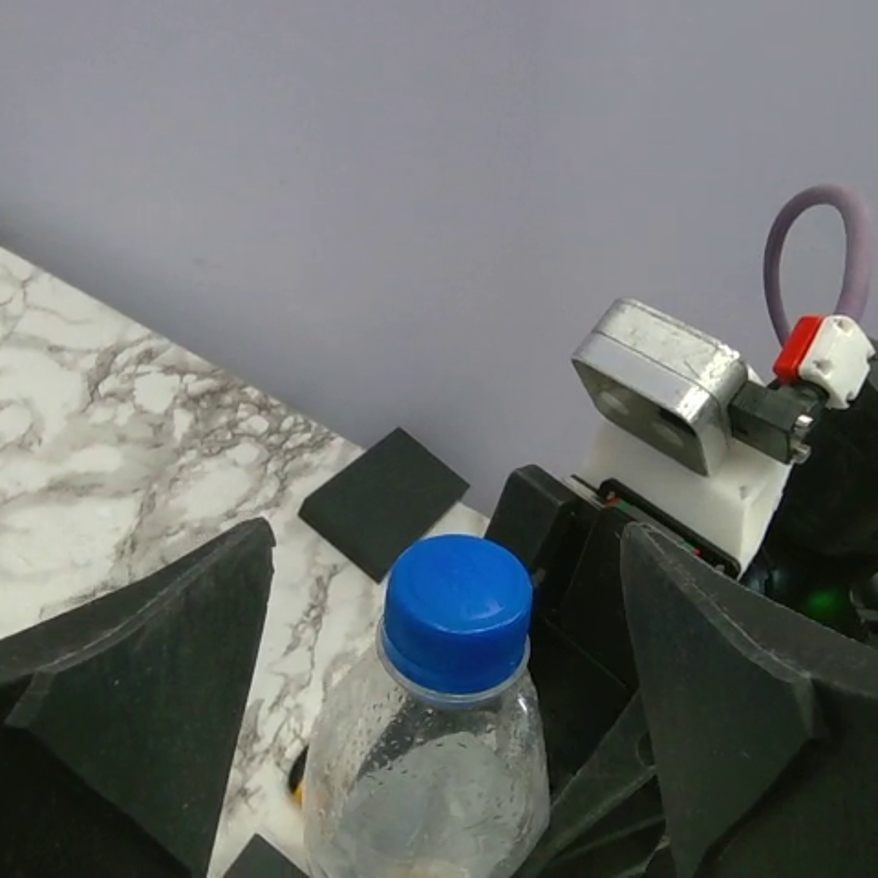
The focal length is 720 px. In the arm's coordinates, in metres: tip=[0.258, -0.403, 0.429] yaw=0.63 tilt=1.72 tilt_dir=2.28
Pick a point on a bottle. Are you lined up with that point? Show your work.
Bottle: pixel (425, 769)
Where the gripper would land if it went straight down: (438, 549)
Offset right in the image: about 0.013 m
Offset up in the image: about -0.030 m
Image right, in the arm's axes = (cos(yaw), sin(yaw)) = (cos(0.63), sin(0.63)) = (0.808, 0.589)
Image up, in the arm's axes = (-sin(yaw), cos(yaw)) = (-0.589, 0.808)
Move = offset right * image right + offset up * image up = 0.013 * (0.808, 0.589) + (-0.030) * (-0.589, 0.808) = (0.028, -0.017) m
New position = tip + move = (0.258, -0.403) + (0.028, -0.017) = (0.286, -0.420) m
Distance to move = sqrt(0.028^2 + (-0.017)^2) = 0.033 m
Lined up (within 0.02 m)? 0.033 >= 0.02, so no
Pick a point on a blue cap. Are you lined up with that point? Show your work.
Blue cap: pixel (458, 611)
Where the gripper would land if it went straight down: (438, 549)
Offset right in the image: about 0.003 m
Offset up in the image: about -0.017 m
Image right, in the arm's axes = (cos(yaw), sin(yaw)) = (cos(0.63), sin(0.63)) = (0.808, 0.589)
Image up, in the arm's axes = (-sin(yaw), cos(yaw)) = (-0.589, 0.808)
Move = offset right * image right + offset up * image up = 0.003 * (0.808, 0.589) + (-0.017) * (-0.589, 0.808) = (0.012, -0.012) m
New position = tip + move = (0.258, -0.403) + (0.012, -0.012) = (0.270, -0.415) m
Distance to move = sqrt(0.012^2 + (-0.012)^2) = 0.017 m
Lined up (within 0.02 m)? 0.017 < 0.02, so yes
